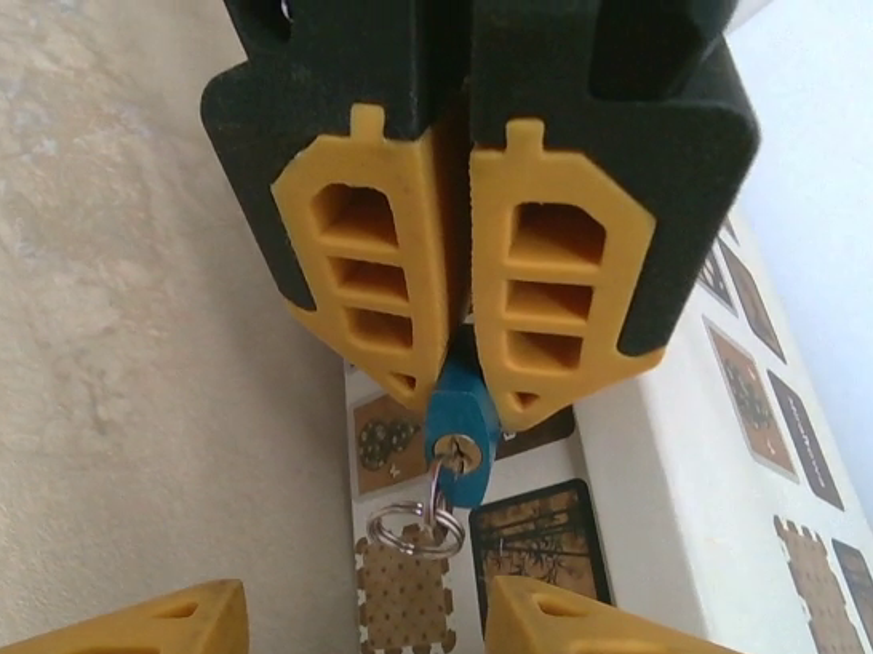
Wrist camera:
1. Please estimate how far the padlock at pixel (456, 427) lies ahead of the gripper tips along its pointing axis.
About 20 millimetres
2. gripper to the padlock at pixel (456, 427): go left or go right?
Right
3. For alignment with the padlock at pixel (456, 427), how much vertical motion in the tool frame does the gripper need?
19 millimetres up
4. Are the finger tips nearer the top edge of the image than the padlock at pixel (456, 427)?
No
